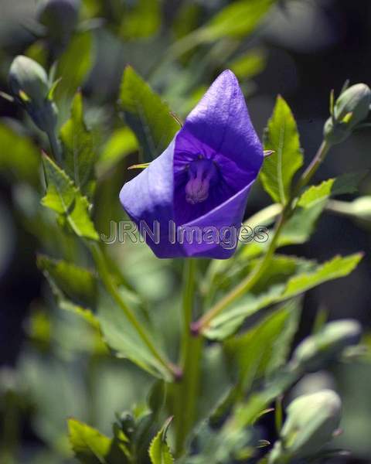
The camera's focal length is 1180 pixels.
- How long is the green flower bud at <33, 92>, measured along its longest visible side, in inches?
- Looks like 0.8in.
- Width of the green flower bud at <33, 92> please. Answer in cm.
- Around 0.9cm across.
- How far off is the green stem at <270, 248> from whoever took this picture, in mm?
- 298mm from the camera.
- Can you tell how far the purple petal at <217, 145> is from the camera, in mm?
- The purple petal at <217, 145> sits about 266mm away.
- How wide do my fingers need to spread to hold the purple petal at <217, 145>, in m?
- About 0.020m, judging by the image.
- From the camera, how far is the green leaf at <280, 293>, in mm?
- Roughly 308mm from the viewpoint.
